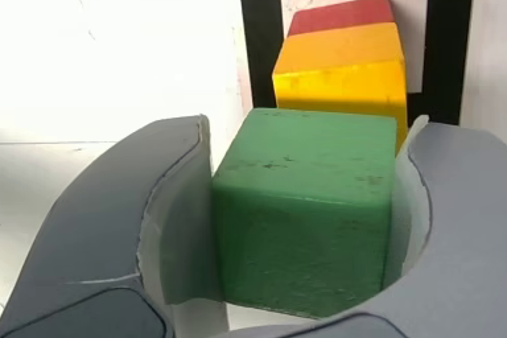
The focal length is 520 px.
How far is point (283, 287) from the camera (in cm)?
12.5
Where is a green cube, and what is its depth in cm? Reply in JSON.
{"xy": [303, 180], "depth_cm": 11.7}
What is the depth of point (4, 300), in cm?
38.5
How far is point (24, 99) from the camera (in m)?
0.284
